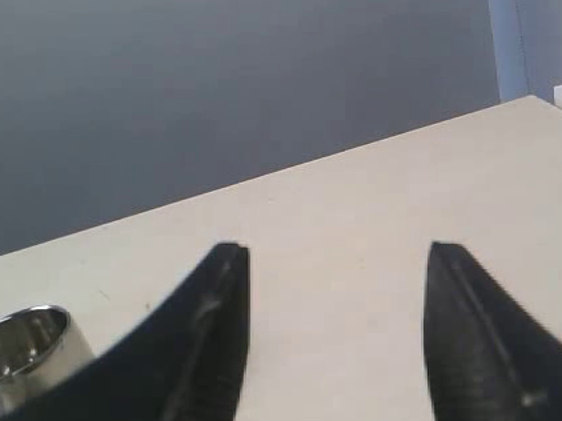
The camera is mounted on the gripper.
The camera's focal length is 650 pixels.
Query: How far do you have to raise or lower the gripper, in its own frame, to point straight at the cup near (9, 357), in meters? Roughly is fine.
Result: 0.21 m down
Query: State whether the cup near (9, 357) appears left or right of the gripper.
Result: left
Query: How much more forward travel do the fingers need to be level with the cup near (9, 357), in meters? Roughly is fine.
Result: 0.23 m
